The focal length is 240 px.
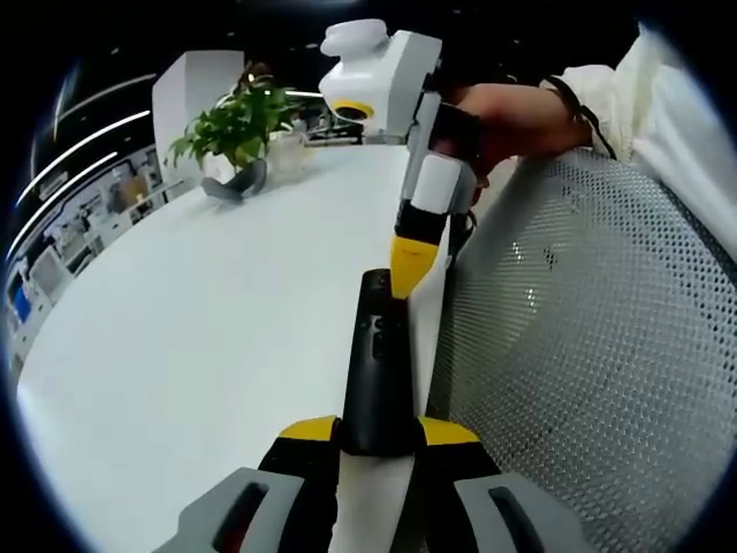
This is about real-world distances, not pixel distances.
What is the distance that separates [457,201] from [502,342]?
87mm

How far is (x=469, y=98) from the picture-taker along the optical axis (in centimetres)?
10.4

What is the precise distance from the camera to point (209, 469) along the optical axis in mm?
91

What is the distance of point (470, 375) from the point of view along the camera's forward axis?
0.476 ft

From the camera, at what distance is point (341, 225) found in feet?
1.066

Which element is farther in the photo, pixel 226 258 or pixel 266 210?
pixel 266 210

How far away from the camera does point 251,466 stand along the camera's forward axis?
0.325 feet

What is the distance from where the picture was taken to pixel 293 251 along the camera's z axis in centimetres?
27.3

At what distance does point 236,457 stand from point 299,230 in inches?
11.26

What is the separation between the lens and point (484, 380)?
0.432 feet

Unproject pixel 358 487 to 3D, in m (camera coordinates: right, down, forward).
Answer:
(-0.011, 0.098, 0.095)

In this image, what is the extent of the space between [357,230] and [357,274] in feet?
0.318

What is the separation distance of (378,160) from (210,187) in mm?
539

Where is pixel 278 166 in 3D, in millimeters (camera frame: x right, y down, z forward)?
(-266, -331, 527)

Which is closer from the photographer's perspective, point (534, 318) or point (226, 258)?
point (534, 318)

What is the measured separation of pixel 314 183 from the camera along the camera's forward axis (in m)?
0.517

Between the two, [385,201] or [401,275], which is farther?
[385,201]

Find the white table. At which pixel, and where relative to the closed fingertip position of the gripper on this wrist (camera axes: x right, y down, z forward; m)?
(207,323), offset (-0.160, -0.024, 0.061)

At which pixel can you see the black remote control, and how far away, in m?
(375, 366), 0.136 m

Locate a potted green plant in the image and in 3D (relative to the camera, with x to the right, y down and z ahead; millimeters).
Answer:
(236, 133), at (-357, -400, 425)
